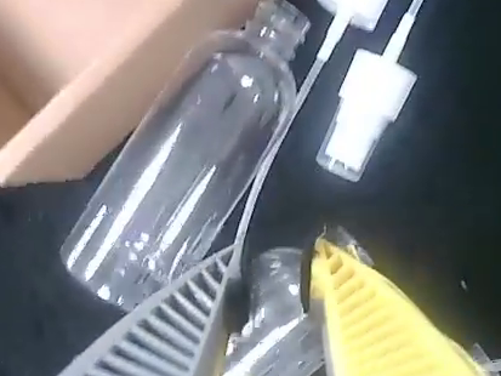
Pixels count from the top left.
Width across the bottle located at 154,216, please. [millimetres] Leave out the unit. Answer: 44
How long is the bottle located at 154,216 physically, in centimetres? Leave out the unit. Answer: 12.5
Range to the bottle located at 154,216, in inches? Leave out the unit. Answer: 7.4
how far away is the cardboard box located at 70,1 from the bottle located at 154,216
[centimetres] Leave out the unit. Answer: 10.7
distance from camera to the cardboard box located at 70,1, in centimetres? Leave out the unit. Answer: 23.1
